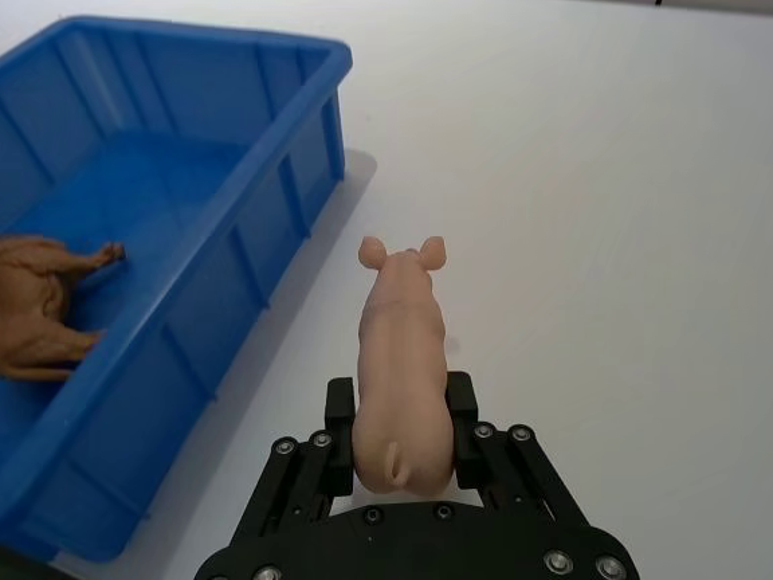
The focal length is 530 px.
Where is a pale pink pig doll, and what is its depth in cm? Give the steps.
Location: (400, 325)
Edges: (402, 250), (402, 490)
Apparent size = 490 - 250 = 240 px
Physical size ≈ 7.5 cm
Distance = focal length * physical size / apparent size = 530 * 7.5 / 240 = 16.6 cm
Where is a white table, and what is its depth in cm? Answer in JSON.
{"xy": [628, 176], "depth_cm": 28.8}
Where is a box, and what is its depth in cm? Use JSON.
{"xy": [226, 38], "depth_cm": 27.3}
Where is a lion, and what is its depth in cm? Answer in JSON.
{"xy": [32, 302], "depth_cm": 21.1}
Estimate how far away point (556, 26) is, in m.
0.415
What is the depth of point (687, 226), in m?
0.260
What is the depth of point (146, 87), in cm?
31.1
